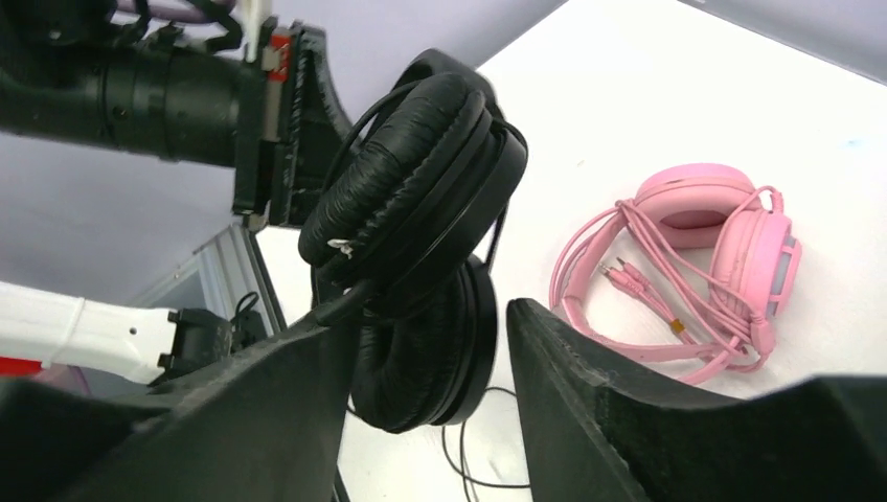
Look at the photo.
### Consider two statements: the pink headphones at pixel <694, 208> is to the right of the ear cup at pixel <408, 154>, and the pink headphones at pixel <694, 208> is to the left of the ear cup at pixel <408, 154>. Which statement fails, the second claim or the first claim?
[A] the first claim [B] the second claim
B

### Moving the center of a region of interest from the pink headphones at pixel <694, 208> over to the small black headphones at pixel <411, 206>, is the horizontal move to the left or right?
[A] left [B] right
A

